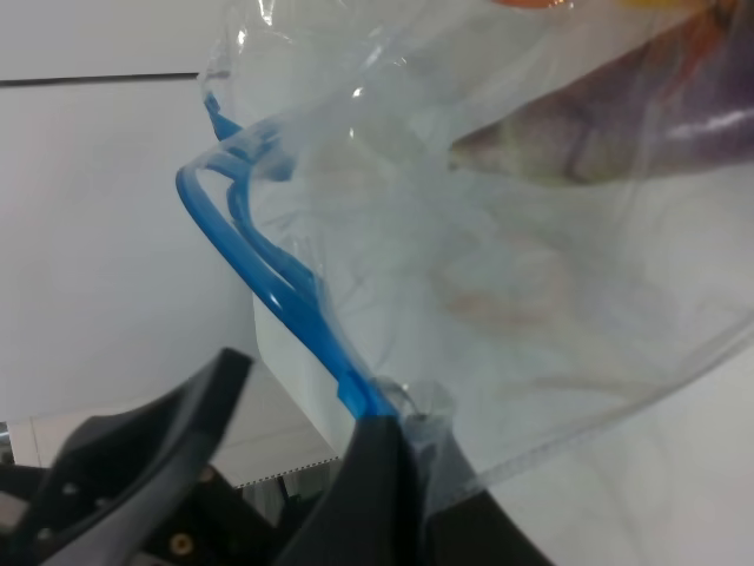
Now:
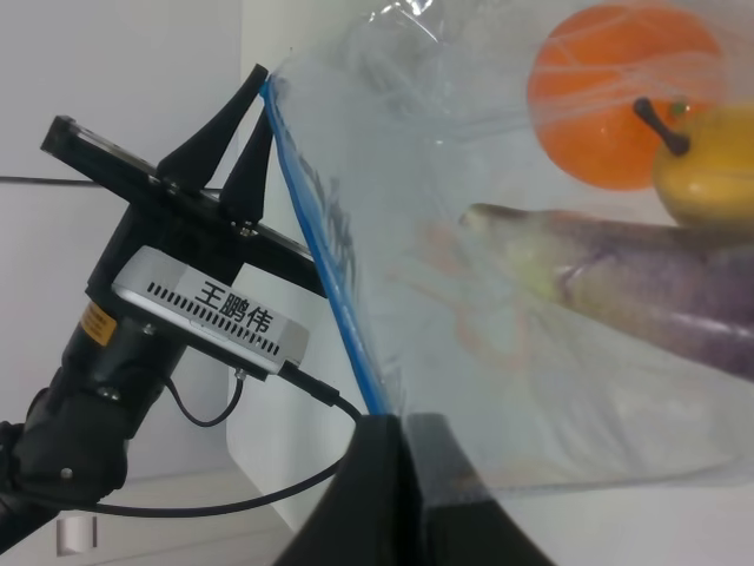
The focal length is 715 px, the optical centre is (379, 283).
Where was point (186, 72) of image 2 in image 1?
out of view
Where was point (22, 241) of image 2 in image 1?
[2, 148]
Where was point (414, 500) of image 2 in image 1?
on the gripper
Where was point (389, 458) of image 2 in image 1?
on the gripper
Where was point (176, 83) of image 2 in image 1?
out of view
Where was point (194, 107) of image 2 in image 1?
out of view
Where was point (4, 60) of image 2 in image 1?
out of view
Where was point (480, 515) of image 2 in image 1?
on the gripper
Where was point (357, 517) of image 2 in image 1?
on the gripper
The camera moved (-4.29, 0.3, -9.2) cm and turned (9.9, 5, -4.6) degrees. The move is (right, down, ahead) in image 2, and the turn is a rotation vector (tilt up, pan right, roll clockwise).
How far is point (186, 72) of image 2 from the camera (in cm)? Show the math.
In image 1: out of view, so can't triangulate
Estimated depth ≈ 85.5 cm
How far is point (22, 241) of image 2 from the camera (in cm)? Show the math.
In image 1: (2, 148)
Lens distortion: small
With the camera's turn undone = (2, 148) rotated by (-9.9, -5, 4.6) degrees = (-65, 236)
Disparity in x = -65 - 22 = -87 px
Pixels from centre = -65 - 379 = -444 px
Depth = (focal length * move right - pixels from centre * move ahead) / disparity = (715 * (-4.29) - (-444) * (-9.2)) / (-87) = (-3067.35 - 4084.8) / (-87) = -7152.15 / (-87) = 82.2 cm
